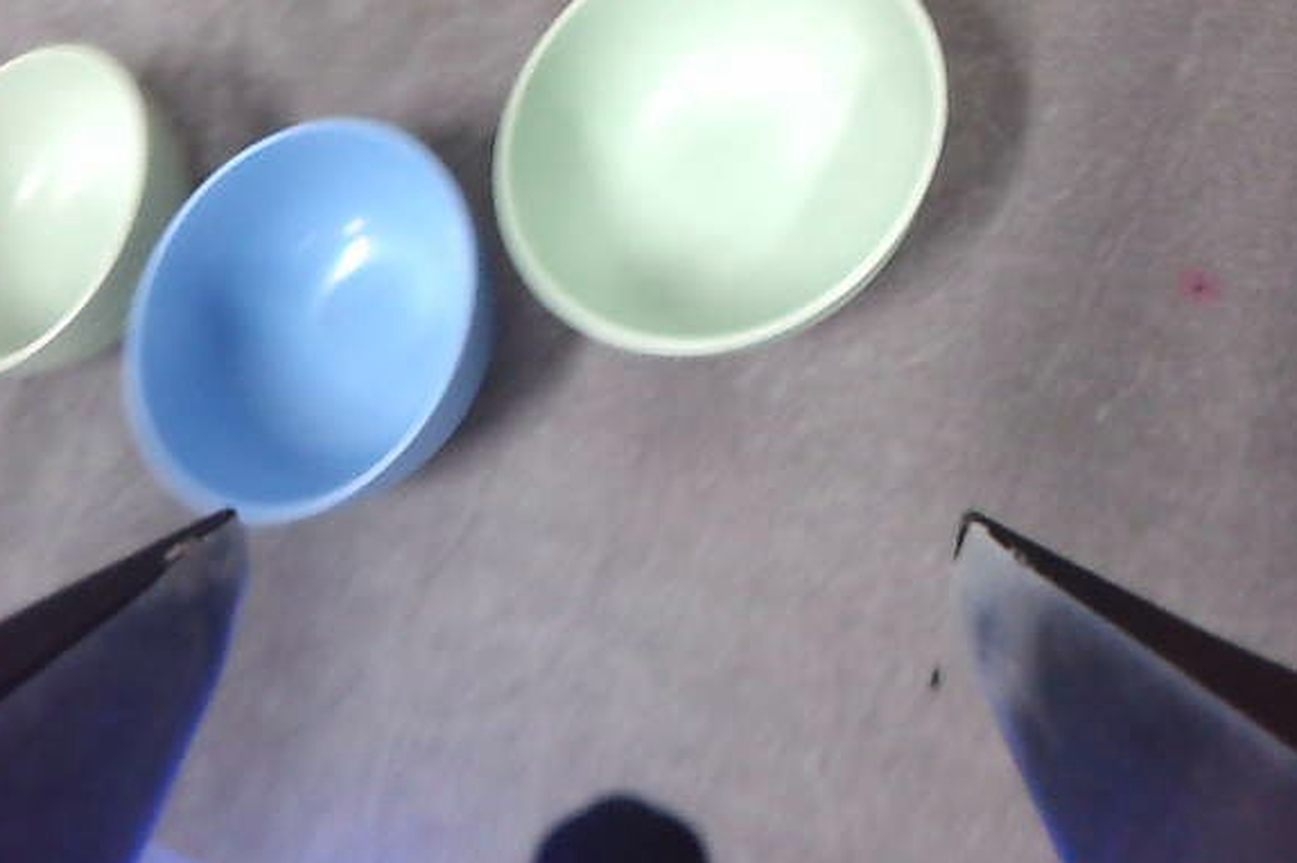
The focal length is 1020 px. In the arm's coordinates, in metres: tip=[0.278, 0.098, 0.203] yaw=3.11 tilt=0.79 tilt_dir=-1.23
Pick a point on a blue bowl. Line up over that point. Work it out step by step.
Blue bowl: pixel (308, 337)
Where the gripper would land: (822, 641)
Error right in the picture ≈ -0.196 m
Error up in the picture ≈ 0.120 m
Picture right, in the arm's axes = (cos(yaw), sin(yaw)) = (cos(3.11), sin(3.11)) = (-1.000, 0.032)
Picture up, in the arm's axes = (-sin(yaw), cos(yaw)) = (-0.032, -1.000)
Move = error right × picture right + error up × picture up = -0.196 × (-1.000, 0.032) + 0.120 × (-0.032, -1.000) = (0.192, -0.126) m
Goal = tip + move = (0.278, 0.098) + (0.192, -0.126) = (0.470, -0.028) m
Distance to move = √(0.192² + (-0.126)²) = 0.230 m
Lined up before the move (within 0.02 m)? 0.230 ≥ 0.02, so no
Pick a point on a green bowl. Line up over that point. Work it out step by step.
Green bowl: pixel (719, 138)
Where the gripper would land: (822, 641)
Error right in the picture ≈ -0.021 m
Error up in the picture ≈ 0.167 m
Picture right, in the arm's axes = (cos(yaw), sin(yaw)) = (cos(3.11), sin(3.11)) = (-1.000, 0.032)
Picture up, in the arm's axes = (-sin(yaw), cos(yaw)) = (-0.032, -1.000)
Move = error right × picture right + error up × picture up = -0.021 × (-1.000, 0.032) + 0.167 × (-0.032, -1.000) = (0.016, -0.168) m
Goal = tip + move = (0.278, 0.098) + (0.016, -0.168) = (0.294, -0.070) m
Distance to move = √(0.016² + (-0.168)²) = 0.169 m
Lined up before the move (within 0.02 m)? 0.169 ≥ 0.02, so no
